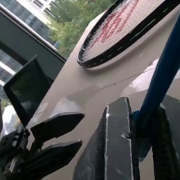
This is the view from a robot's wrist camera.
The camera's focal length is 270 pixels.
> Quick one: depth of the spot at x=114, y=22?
Around 68.5 cm
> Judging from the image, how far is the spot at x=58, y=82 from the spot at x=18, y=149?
Around 42.9 cm
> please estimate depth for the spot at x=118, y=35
Around 58.0 cm
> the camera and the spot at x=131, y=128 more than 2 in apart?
Yep
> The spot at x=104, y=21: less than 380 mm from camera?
Nope
